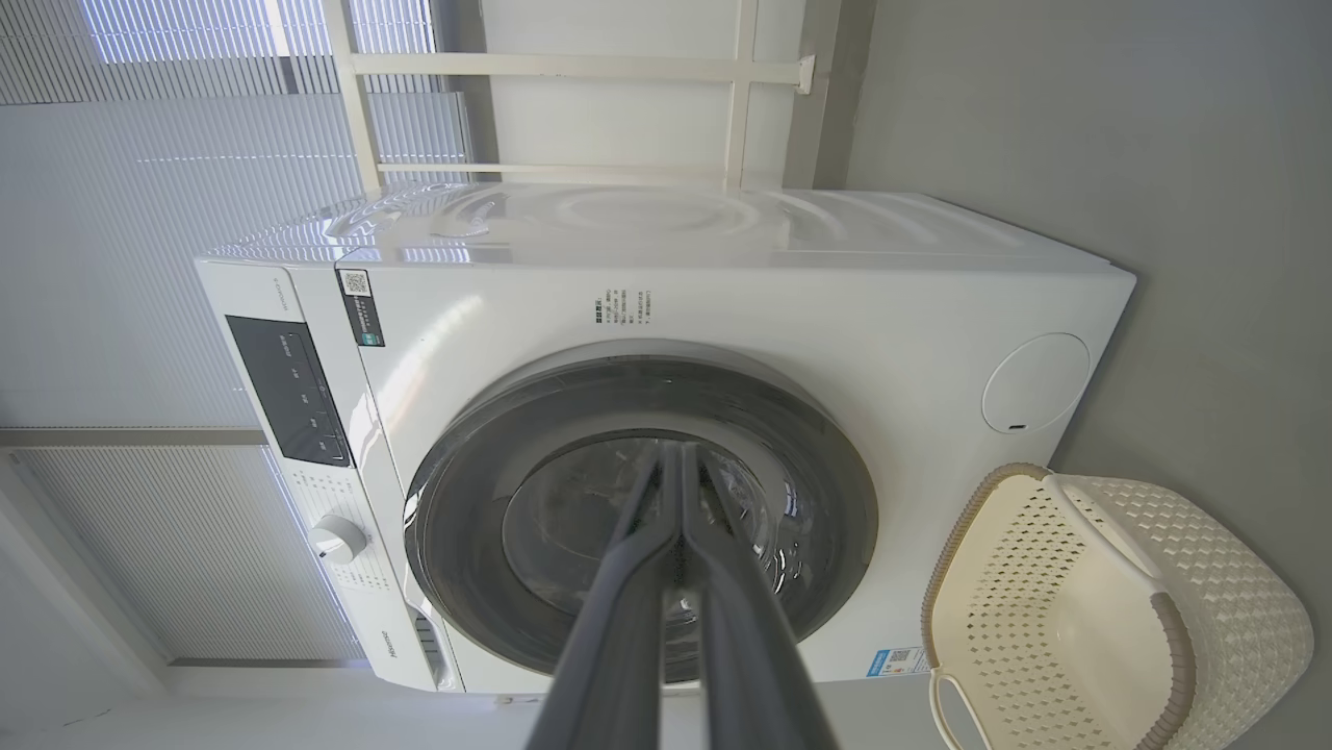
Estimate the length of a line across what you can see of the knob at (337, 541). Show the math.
Actual size ~ 5.2 cm
Endpoints: (318, 522), (354, 558)
Apparent size = sqrt((354 - 318)**2 + (558 - 522)**2) = 51 px
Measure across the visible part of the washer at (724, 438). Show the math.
Actual size ~ 75.8 cm
Endpoints: (269, 438), (1058, 438)
Apparent size = 1058 - 269 = 789 px
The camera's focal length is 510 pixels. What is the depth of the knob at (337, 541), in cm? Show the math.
Distance from the camera = focal length * actual size / apparent size = 510 * 5.2 / 51 = 52.0 cm
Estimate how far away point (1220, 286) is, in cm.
37.6
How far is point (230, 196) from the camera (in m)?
1.129
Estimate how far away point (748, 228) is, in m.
0.509
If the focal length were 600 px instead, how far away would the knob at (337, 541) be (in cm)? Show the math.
Distance from the camera = focal length * actual size / apparent size = 600 * 5.2 / 51 = 61.2 cm
